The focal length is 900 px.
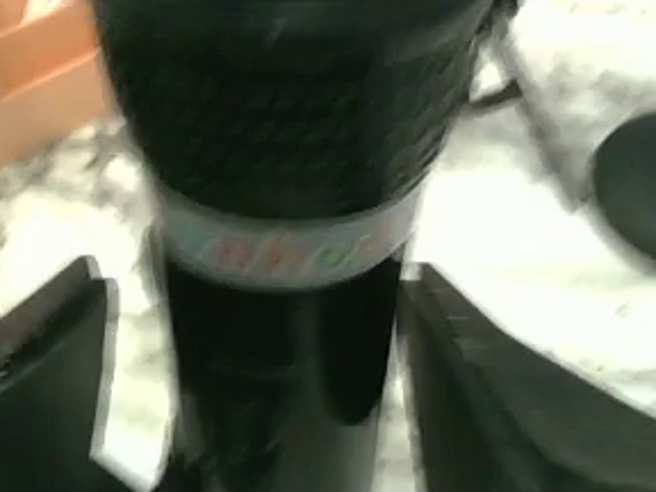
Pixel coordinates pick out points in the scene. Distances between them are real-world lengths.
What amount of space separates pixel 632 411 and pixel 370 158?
0.036m

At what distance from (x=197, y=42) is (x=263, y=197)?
2.0 centimetres

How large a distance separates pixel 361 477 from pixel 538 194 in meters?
0.334

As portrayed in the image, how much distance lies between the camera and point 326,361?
11.8cm

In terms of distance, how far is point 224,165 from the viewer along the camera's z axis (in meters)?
0.095

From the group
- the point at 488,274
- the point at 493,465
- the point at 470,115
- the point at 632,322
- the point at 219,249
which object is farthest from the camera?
the point at 470,115

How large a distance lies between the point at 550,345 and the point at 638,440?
1.071 feet

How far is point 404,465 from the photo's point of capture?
365 mm

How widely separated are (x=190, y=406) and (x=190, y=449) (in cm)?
1.1

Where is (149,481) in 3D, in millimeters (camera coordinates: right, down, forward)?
(-73, 96, 371)

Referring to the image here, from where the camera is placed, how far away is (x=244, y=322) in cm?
11.2

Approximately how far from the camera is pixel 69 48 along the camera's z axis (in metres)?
0.515

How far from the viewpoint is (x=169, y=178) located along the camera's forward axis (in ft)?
0.329

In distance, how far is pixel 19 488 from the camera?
0.096 m

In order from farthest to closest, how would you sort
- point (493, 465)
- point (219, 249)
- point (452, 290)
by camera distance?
point (452, 290)
point (219, 249)
point (493, 465)

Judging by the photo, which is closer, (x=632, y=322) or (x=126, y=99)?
(x=126, y=99)

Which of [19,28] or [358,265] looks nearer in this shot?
[358,265]

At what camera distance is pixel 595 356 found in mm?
389

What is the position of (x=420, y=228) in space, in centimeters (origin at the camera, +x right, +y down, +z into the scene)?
(4.5, -0.9, 44.7)

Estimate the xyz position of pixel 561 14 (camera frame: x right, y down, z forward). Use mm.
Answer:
(145, -145, 552)

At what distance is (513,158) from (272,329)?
1.244 ft

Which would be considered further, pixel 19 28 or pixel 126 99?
pixel 19 28

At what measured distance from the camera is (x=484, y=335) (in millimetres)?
109
